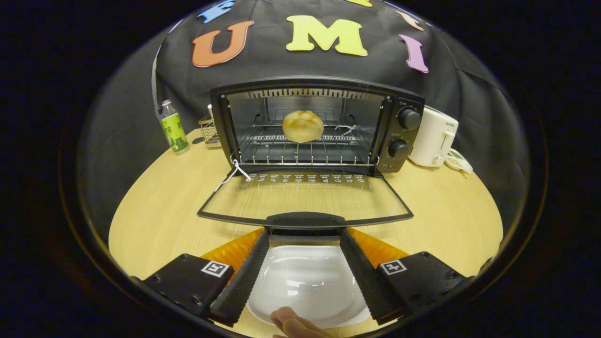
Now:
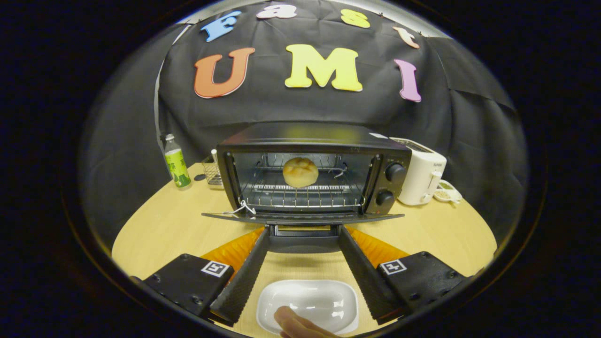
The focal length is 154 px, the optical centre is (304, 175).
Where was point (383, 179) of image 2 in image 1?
[396, 125]
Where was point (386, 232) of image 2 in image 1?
[400, 190]
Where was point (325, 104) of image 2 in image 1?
[329, 66]
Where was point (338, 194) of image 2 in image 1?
[345, 146]
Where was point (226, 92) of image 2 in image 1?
[225, 59]
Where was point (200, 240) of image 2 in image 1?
[191, 201]
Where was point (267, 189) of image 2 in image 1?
[267, 140]
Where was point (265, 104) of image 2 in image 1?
[266, 66]
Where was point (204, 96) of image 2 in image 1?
[202, 65]
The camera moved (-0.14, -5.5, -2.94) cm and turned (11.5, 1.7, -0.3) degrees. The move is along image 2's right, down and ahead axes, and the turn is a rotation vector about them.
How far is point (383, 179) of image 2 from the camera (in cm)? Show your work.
Match in image 1: (396, 125)
Lens distortion: too large to triangulate
Depth by eye: about 24.1 cm
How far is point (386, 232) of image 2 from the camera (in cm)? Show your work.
Match in image 1: (400, 190)
Lens distortion: too large to triangulate
Depth by eye: about 27.7 cm
